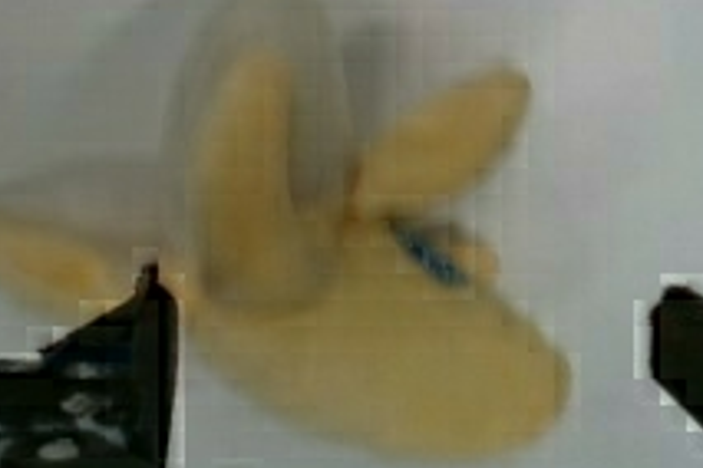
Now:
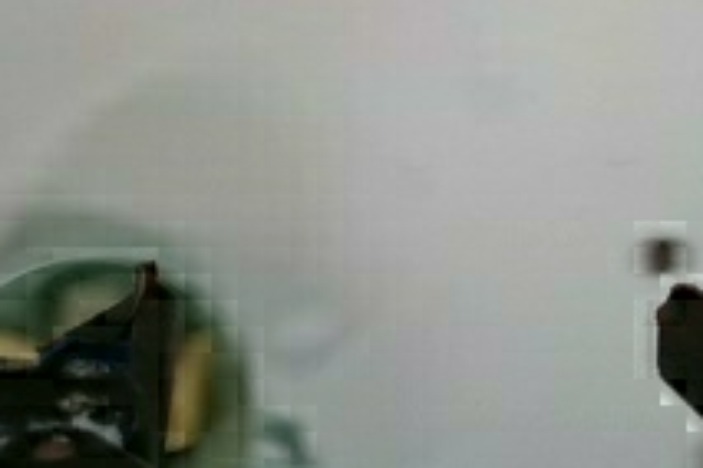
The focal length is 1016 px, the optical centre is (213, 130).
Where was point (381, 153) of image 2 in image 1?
out of view
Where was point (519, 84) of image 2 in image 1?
out of view
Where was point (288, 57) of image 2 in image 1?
out of view
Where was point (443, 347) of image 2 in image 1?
out of view
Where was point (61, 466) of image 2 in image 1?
on the gripper
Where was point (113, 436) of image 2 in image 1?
on the gripper
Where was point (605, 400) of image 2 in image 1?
out of view
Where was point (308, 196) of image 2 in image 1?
out of view
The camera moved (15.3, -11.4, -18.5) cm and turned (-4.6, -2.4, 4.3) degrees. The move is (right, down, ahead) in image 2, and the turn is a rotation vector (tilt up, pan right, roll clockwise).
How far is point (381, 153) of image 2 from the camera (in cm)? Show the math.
In image 1: out of view, so can't triangulate
Depth ≈ 38.3 cm
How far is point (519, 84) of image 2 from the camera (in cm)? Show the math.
In image 1: out of view, so can't triangulate
Depth ≈ 38.2 cm
